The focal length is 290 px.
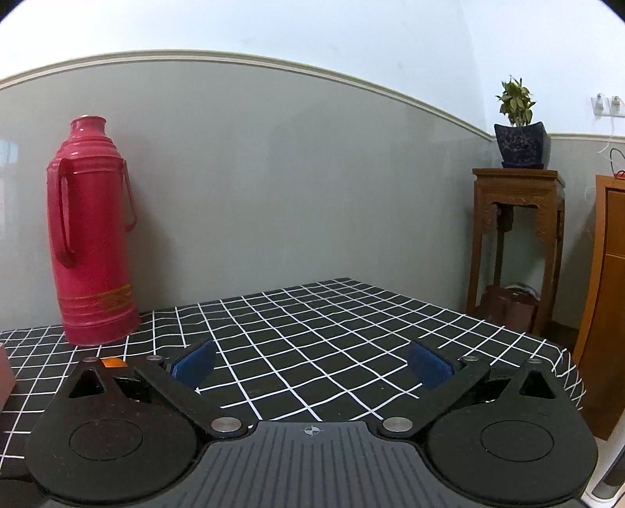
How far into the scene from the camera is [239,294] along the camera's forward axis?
0.60m

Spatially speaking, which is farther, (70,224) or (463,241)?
(463,241)

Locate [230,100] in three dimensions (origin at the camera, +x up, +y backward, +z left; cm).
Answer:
(36.2, -52.8, 17.3)

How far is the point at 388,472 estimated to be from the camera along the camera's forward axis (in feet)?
0.14

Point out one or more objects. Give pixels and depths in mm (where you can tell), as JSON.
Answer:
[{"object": "wooden stand", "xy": [516, 191], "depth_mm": 732}, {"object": "potted plant", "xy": [517, 125]}]

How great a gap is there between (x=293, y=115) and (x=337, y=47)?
294mm

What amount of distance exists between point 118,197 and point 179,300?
0.25m

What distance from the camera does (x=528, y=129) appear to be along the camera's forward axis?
0.67m

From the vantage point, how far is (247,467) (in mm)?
44

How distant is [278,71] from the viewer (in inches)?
22.34

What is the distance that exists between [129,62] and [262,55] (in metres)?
0.31

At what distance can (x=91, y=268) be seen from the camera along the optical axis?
0.33 meters

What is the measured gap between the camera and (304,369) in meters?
0.32

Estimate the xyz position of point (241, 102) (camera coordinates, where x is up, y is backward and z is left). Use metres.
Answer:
(0.361, -0.541, 0.151)

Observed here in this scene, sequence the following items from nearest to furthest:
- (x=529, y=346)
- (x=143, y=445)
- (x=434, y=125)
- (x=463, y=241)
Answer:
(x=143, y=445)
(x=529, y=346)
(x=434, y=125)
(x=463, y=241)

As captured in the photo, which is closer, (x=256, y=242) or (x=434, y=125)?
(x=256, y=242)

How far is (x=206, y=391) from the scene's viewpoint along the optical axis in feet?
0.90

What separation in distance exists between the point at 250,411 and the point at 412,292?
29.53 inches
